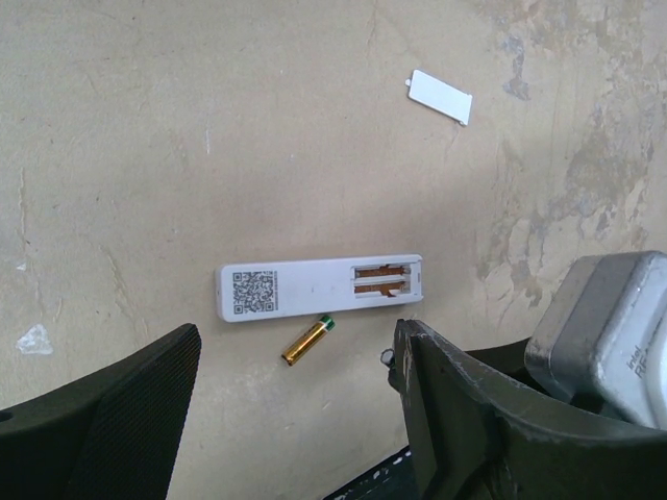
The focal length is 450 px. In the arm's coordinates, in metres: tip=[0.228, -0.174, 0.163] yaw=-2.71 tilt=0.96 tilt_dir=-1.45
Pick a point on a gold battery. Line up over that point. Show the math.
Gold battery: at (311, 340)
Spot straight below the gripper: (222, 303)
Offset right in the picture ~ 0.064 m
Offset up in the picture ~ -0.027 m
Picture right, in the arm's axes = (cos(yaw), sin(yaw)) = (cos(-2.71), sin(-2.71)) = (-0.908, -0.418)
Picture up, in the arm's axes = (-sin(yaw), cos(yaw)) = (0.418, -0.908)
Move = offset right * picture right + offset up * picture up = 0.064 * (-0.908, -0.418) + (-0.027) * (0.418, -0.908) = (-0.069, -0.002) m
Target = tip + move = (0.228, -0.174) + (-0.069, -0.002) = (0.159, -0.176) m
Distance to move = sqrt((-0.069)**2 + (-0.002)**2) = 0.069 m
Lined up already (within 0.02 m)? 0.069 >= 0.02, so no
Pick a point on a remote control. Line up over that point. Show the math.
Remote control: at (321, 290)
Spot straight below the gripper: (222, 303)
Offset right in the picture ~ 0.065 m
Offset up in the picture ~ 0.007 m
Picture right, in the arm's axes = (cos(yaw), sin(yaw)) = (cos(-2.71), sin(-2.71)) = (-0.908, -0.418)
Picture up, in the arm's axes = (-sin(yaw), cos(yaw)) = (0.418, -0.908)
Move = offset right * picture right + offset up * picture up = 0.065 * (-0.908, -0.418) + 0.007 * (0.418, -0.908) = (-0.056, -0.034) m
Target = tip + move = (0.228, -0.174) + (-0.056, -0.034) = (0.172, -0.208) m
Distance to move = sqrt((-0.056)**2 + (-0.034)**2) = 0.066 m
Lined up already (within 0.02 m)? 0.066 >= 0.02, so no
